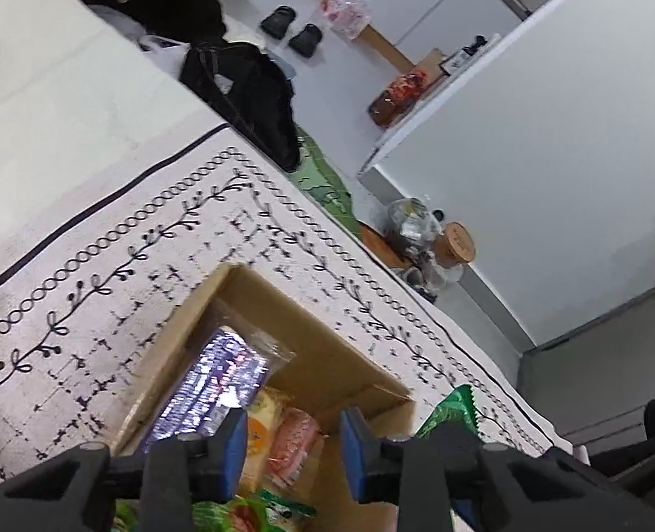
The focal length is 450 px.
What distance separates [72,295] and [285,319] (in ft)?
0.466

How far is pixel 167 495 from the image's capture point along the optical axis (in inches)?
2.71

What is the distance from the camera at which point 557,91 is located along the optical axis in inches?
40.90

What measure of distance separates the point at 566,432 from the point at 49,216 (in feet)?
4.368

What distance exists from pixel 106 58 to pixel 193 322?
34.7 cm

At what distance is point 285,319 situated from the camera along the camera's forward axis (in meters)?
0.259

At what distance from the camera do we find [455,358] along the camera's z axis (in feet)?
1.537

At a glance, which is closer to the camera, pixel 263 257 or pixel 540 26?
pixel 263 257

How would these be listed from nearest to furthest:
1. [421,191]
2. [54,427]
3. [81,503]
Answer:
[81,503]
[54,427]
[421,191]

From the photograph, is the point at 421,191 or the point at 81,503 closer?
the point at 81,503

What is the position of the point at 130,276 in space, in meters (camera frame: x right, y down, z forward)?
(-0.138, 0.006, 0.293)

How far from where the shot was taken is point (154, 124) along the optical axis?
0.384 m

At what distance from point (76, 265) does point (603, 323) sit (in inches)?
60.02

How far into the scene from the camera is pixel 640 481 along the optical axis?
1.486ft

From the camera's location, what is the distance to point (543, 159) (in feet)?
3.800

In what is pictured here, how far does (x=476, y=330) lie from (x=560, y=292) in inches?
12.61

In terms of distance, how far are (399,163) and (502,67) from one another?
451 mm

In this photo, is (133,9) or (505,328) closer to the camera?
(133,9)

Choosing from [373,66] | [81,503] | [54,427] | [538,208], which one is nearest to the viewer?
[81,503]

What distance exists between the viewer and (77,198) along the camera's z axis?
0.298 m

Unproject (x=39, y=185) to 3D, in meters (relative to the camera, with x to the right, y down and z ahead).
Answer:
(-0.215, -0.067, 0.282)

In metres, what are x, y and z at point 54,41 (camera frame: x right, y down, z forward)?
(-0.275, -0.243, 0.355)

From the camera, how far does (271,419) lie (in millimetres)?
270
